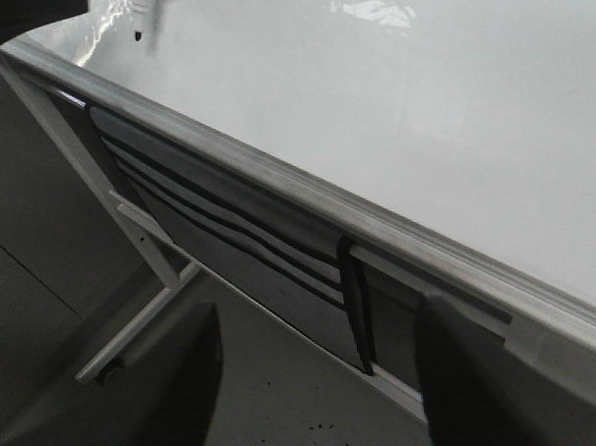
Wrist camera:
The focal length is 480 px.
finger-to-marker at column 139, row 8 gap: 33.2 centimetres
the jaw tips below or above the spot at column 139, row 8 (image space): below
